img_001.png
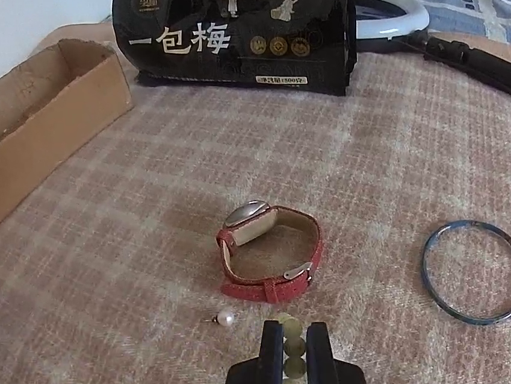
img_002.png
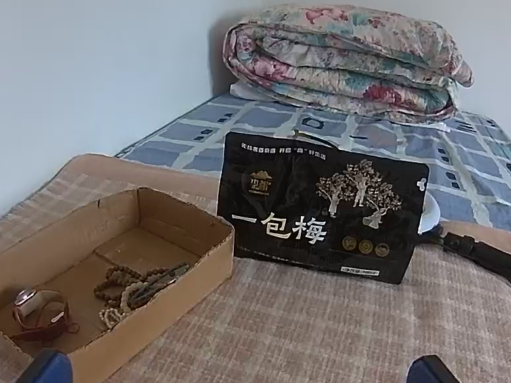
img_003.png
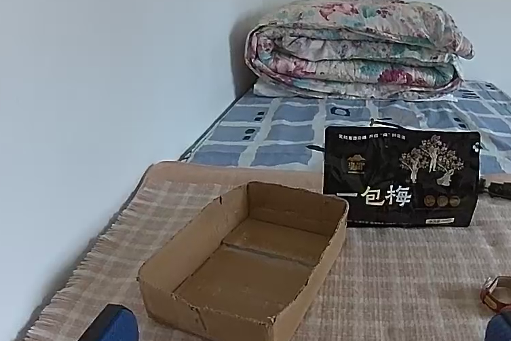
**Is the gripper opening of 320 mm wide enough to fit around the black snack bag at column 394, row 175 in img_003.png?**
Yep.

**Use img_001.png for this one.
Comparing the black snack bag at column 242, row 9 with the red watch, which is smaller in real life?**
red watch

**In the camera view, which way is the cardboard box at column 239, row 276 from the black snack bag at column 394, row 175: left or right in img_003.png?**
left

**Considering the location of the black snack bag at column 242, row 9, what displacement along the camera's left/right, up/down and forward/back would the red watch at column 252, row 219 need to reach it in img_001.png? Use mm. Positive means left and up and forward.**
19, 188, 66

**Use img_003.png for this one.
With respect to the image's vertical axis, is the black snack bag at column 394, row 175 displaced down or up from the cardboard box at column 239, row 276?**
up

